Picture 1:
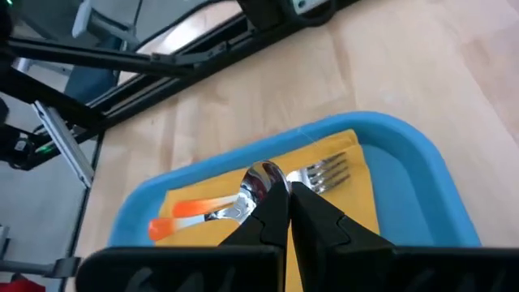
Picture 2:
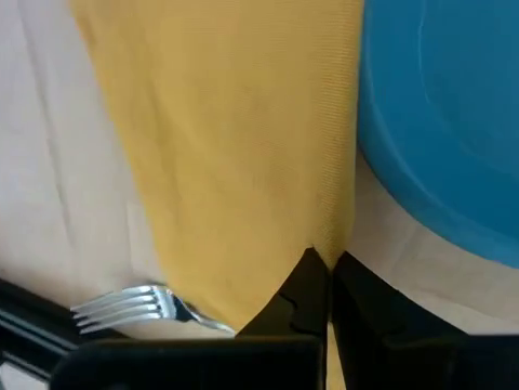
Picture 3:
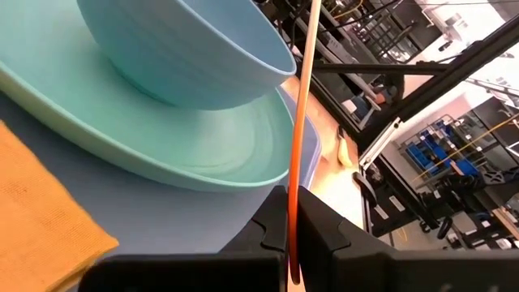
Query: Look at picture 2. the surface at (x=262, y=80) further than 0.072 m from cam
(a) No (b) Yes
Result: b
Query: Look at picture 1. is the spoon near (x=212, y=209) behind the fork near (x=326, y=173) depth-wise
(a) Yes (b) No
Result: a
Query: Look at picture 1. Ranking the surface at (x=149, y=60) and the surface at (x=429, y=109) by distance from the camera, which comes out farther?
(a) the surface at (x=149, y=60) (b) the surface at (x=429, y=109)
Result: a
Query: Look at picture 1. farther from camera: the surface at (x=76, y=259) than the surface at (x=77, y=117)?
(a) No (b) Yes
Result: a
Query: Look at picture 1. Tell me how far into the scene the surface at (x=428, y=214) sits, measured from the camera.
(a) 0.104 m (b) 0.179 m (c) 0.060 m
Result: b
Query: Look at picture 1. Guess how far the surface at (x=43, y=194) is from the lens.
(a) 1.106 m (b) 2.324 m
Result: b
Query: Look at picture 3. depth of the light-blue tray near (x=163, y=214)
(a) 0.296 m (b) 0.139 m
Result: b
